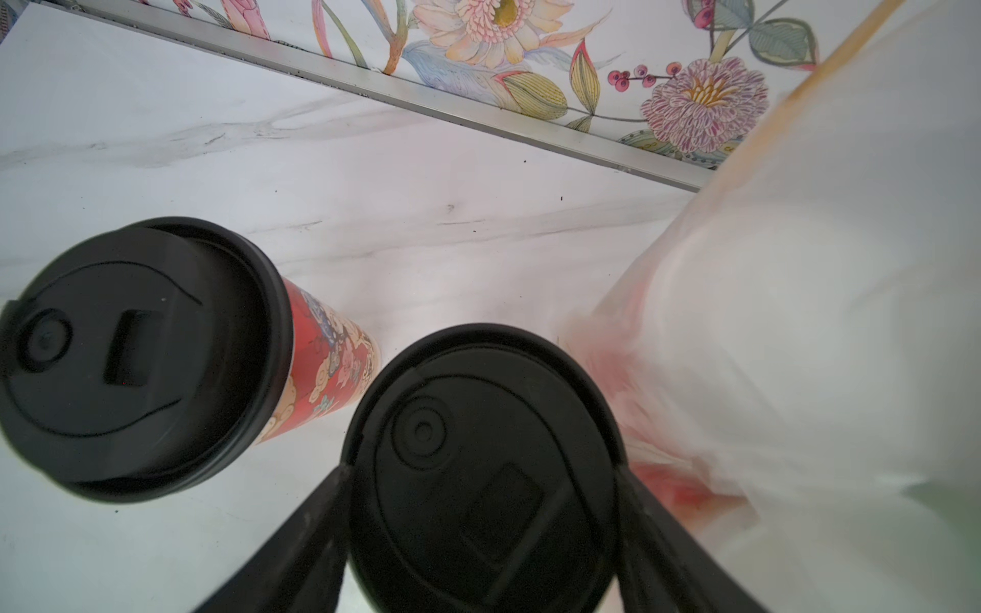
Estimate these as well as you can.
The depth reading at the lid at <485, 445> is nine centimetres.
